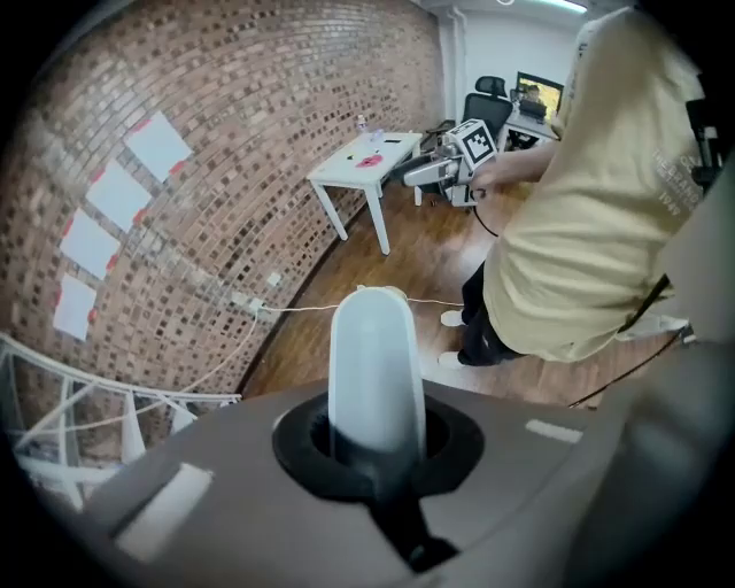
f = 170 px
**What's the depth to the surface at (329, 263)?
A: 1.70 m B: 1.06 m**
A

**If I'm looking through this camera, how far away is the surface at (400, 265)?
A: 0.90 m B: 1.51 m C: 0.53 m**
B

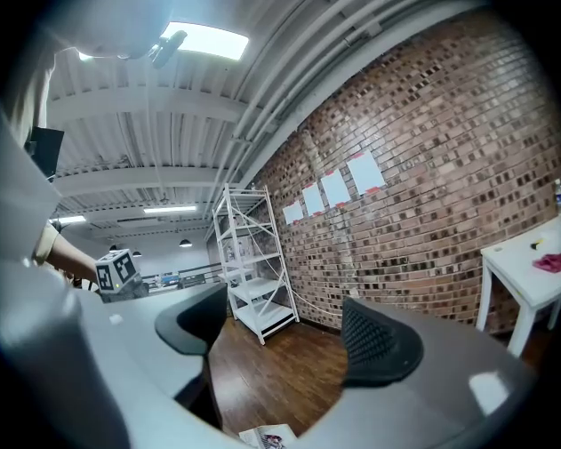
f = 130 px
**What's the depth to the surface at (225, 227)?
A: 18.96 m B: 8.85 m C: 1.93 m D: 4.14 m**
D

**If I'm looking through this camera, how far away is the surface at (388, 244)?
A: 0.81 m B: 0.44 m**
A

